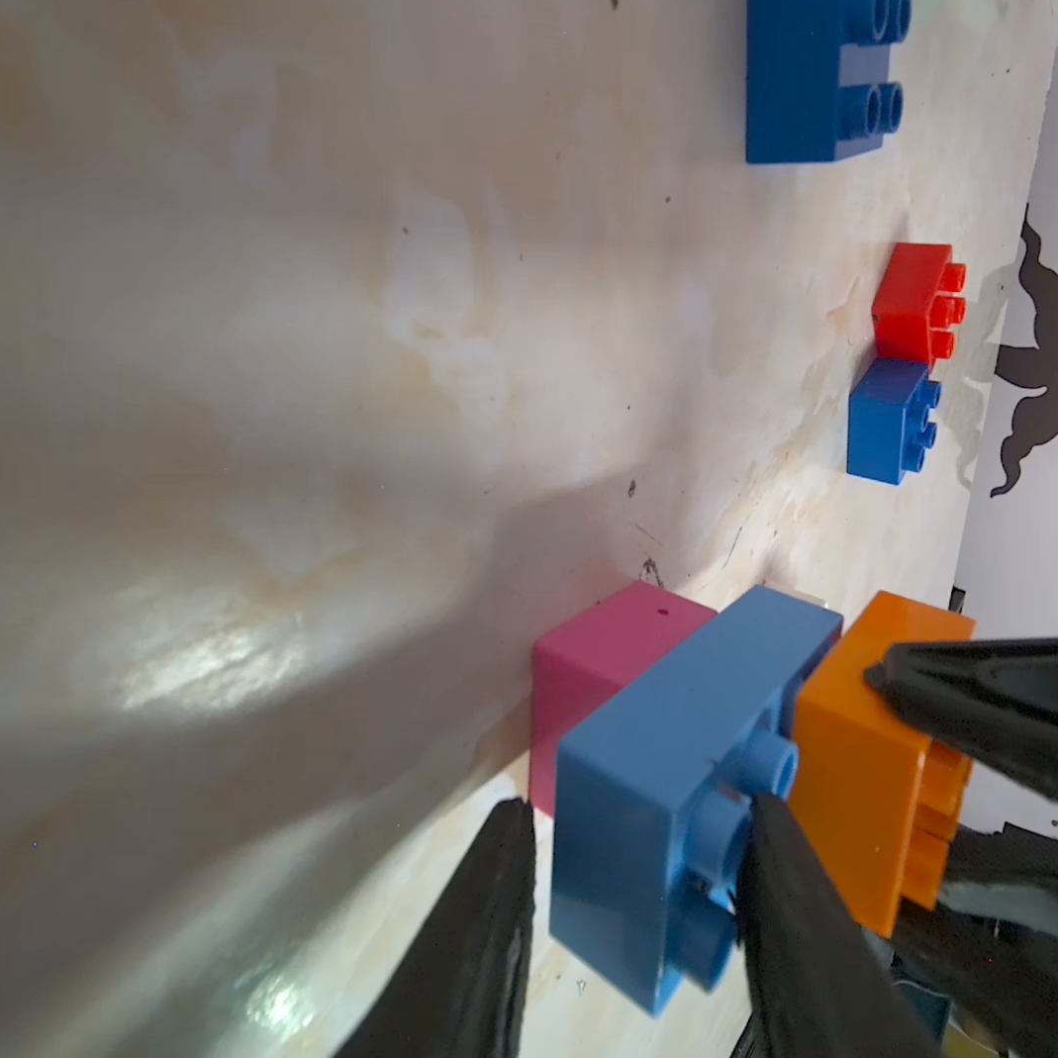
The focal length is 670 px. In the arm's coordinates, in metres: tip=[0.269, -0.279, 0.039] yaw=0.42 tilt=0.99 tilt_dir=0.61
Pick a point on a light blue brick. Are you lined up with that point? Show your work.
Light blue brick: pixel (659, 796)
Where the gripper would land if it went straight down: (629, 839)
Offset right in the image ≈ -0.007 m (measured parallel to the ground, though from here the point appears right of the landing spot)
Offset up in the image ≈ 0.016 m
Image right, in the arm's axes = (cos(yaw), sin(yaw)) = (cos(0.42), sin(0.42)) = (0.913, 0.408)
Image up, in the arm's axes = (-sin(yaw), cos(yaw)) = (-0.408, 0.913)
Move = offset right × image right + offset up × image up = -0.007 × (0.913, 0.408) + 0.016 × (-0.408, 0.913) = (-0.013, 0.012) m
Target = tip + move = (0.269, -0.279) + (-0.013, 0.012) = (0.256, -0.267) m
Distance to move = √((-0.013)² + 0.012²) = 0.018 m
Lined up (within 0.02 m)? 0.018 < 0.02, so yes
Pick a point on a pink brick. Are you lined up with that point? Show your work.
Pink brick: pixel (600, 662)
Where the gripper would land if it went straight down: (629, 839)
Offset right in the image ≈ 0.011 m (measured parallel to the ground, though from here the point appears left of the landing spot)
Offset up in the image ≈ 0.016 m
Image right, in the arm's axes = (cos(yaw), sin(yaw)) = (cos(0.42), sin(0.42)) = (0.913, 0.408)
Image up, in the arm's axes = (-sin(yaw), cos(yaw)) = (-0.408, 0.913)
Move = offset right × image right + offset up × image up = 0.011 × (0.913, 0.408) + 0.016 × (-0.408, 0.913) = (0.004, 0.019) m
Target = tip + move = (0.269, -0.279) + (0.004, 0.019) = (0.273, -0.260) m
Distance to move = √(0.004² + 0.019²) = 0.019 m
Lined up (within 0.02 m)? 0.019 < 0.02, so yes
